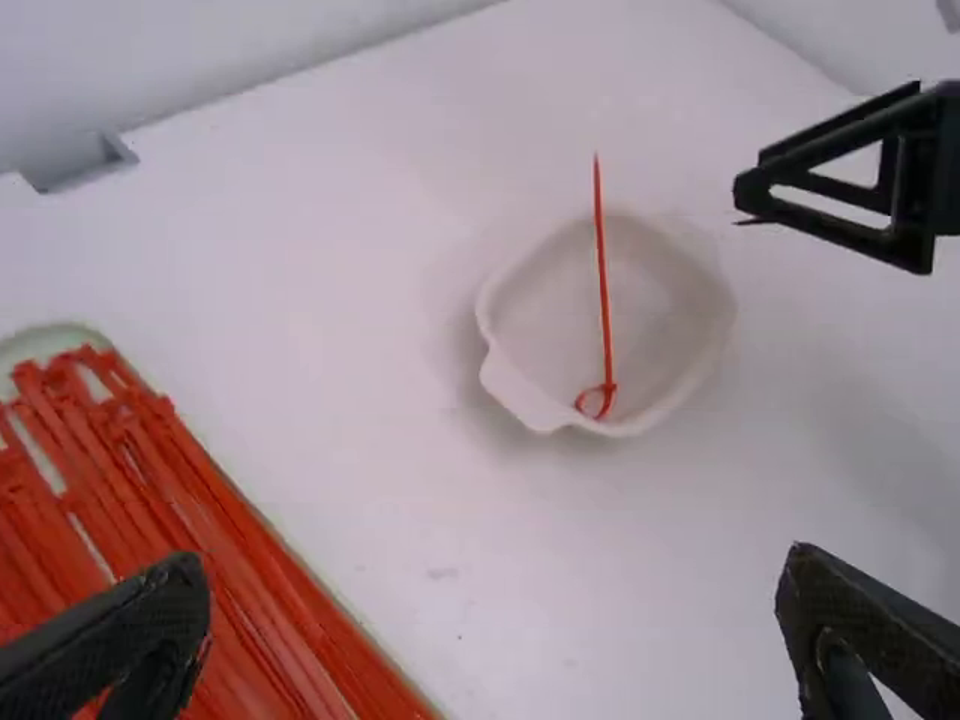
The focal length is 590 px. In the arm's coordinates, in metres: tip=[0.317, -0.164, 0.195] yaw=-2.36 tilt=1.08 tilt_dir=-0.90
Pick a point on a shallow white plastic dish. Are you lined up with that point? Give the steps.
Shallow white plastic dish: at (503, 360)
Spot straight below the gripper: (396, 706)
Offset right in the picture: about 0.043 m
Offset up in the picture: about 0.176 m
Picture right, in the arm's axes = (cos(yaw), sin(yaw)) = (cos(-2.36), sin(-2.36)) = (-0.710, -0.704)
Picture up, in the arm's axes = (-sin(yaw), cos(yaw)) = (0.704, -0.710)
Move = offset right * picture right + offset up * picture up = 0.043 * (-0.710, -0.704) + 0.176 * (0.704, -0.710) = (0.093, -0.155) m
Goal = tip + move = (0.317, -0.164) + (0.093, -0.155) = (0.410, -0.319) m
Length of the move = sqrt(0.093^2 + (-0.155)^2) = 0.181 m
Lined up (within 0.02 m)? 0.181 >= 0.02, so no
